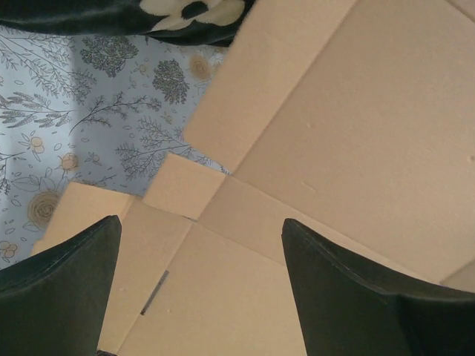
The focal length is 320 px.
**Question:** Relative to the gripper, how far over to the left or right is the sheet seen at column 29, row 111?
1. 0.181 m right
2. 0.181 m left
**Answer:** 2

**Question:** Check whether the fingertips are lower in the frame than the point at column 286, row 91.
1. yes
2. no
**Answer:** 1

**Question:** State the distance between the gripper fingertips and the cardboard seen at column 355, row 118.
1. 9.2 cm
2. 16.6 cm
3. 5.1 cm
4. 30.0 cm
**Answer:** 2

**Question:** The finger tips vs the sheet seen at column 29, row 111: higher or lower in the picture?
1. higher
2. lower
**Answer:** 2

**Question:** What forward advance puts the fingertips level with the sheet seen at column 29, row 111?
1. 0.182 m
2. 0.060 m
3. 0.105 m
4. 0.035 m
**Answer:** 1

